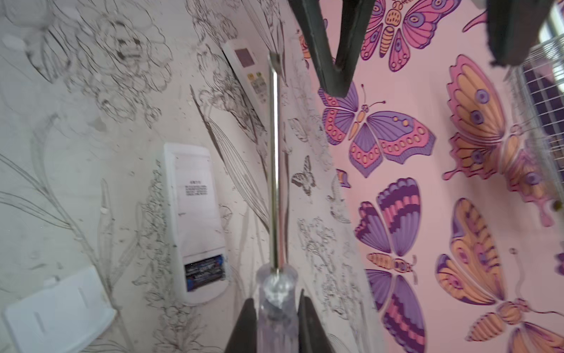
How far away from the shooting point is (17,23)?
17.3 cm

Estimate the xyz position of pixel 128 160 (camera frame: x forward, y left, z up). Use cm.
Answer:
(21.3, 13.9, 1.4)

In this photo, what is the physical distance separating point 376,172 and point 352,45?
1.574 ft

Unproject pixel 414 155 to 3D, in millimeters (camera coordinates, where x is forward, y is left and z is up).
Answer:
(530, -288, 42)

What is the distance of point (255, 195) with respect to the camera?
13.16 inches

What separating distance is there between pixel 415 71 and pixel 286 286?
57.2cm

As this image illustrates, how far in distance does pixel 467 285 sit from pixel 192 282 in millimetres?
550

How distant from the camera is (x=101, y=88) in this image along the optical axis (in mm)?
210

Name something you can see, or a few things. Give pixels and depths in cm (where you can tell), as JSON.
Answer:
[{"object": "batteries", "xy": [204, 268], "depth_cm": 22.8}, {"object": "clear-handled screwdriver", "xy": [274, 174]}, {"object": "loose white cover plate", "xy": [56, 318], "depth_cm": 15.1}]

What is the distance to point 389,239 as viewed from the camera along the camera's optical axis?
0.568m

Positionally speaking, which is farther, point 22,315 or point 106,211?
point 106,211

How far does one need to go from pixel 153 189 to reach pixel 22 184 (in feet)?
0.284

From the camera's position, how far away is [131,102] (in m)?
0.229

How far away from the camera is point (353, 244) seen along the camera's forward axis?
0.553 metres

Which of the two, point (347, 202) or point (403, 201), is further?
point (347, 202)

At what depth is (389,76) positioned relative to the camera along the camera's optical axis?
0.544 m

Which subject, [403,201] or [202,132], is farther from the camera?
[403,201]

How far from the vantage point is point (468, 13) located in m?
0.463
